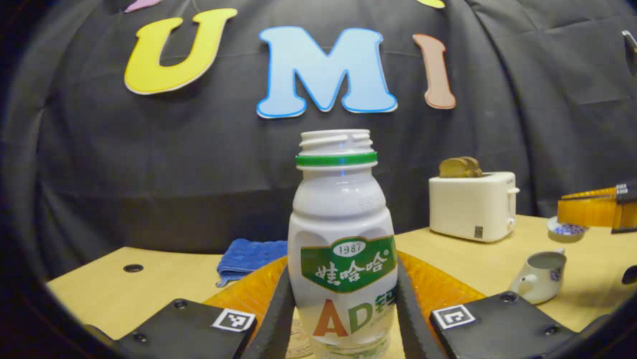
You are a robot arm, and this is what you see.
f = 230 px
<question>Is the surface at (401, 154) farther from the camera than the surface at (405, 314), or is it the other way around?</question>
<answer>the surface at (401, 154)</answer>
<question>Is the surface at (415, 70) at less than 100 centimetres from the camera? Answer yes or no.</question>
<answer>yes</answer>
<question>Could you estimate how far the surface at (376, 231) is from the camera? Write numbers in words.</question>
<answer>ten centimetres</answer>
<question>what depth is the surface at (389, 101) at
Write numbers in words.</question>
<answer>fifty-seven centimetres</answer>
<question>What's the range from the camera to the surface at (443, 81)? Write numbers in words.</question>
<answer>sixty-three centimetres</answer>
